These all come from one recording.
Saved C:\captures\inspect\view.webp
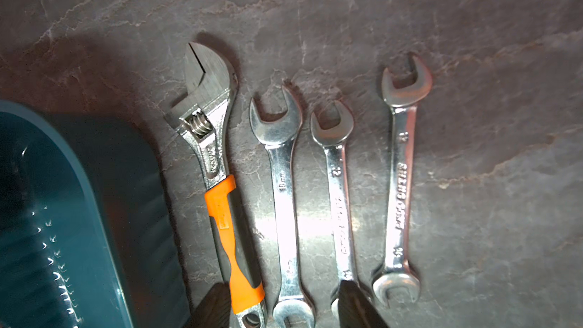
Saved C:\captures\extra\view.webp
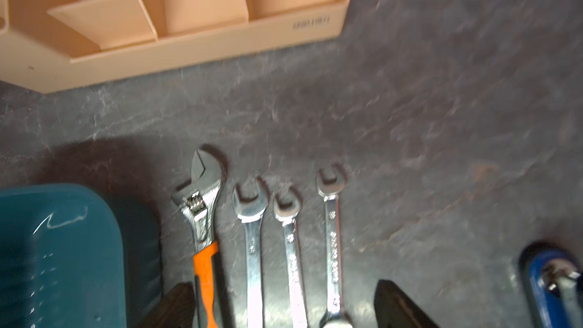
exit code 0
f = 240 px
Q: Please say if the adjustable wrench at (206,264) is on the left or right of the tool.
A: left
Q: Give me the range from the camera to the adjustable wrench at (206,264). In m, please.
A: 0.219 m
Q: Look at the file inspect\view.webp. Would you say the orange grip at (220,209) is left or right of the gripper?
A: left
